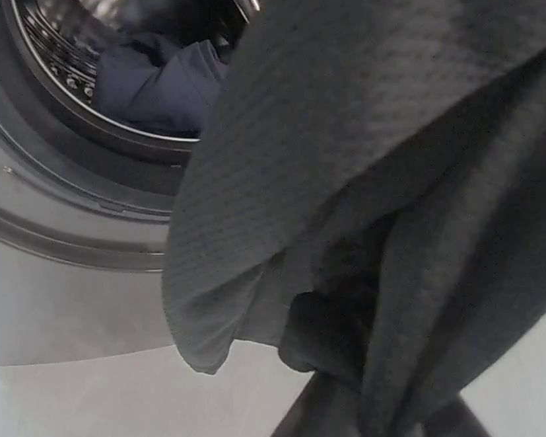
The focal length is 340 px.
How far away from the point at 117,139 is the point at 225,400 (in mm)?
379

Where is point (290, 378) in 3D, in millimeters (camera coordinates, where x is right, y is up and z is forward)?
(18, -245, 517)

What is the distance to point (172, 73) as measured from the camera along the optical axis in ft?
0.995

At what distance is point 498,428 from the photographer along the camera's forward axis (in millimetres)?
496

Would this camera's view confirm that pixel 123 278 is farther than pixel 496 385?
No

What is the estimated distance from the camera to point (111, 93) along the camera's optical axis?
31.3 cm

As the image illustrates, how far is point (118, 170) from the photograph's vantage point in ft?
0.847

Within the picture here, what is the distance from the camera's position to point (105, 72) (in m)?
0.322

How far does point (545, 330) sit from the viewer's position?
65.7cm

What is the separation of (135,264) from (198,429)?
27.7 centimetres

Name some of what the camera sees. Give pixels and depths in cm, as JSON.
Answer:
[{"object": "navy garment", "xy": [160, 79], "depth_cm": 30.0}]

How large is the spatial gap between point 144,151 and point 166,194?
0.163ft

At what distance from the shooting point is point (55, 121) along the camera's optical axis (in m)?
0.224

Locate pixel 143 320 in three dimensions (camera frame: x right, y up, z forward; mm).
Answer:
(-151, -118, 401)

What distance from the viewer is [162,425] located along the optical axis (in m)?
0.437

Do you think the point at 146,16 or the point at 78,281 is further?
the point at 146,16

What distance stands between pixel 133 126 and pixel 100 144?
41 millimetres
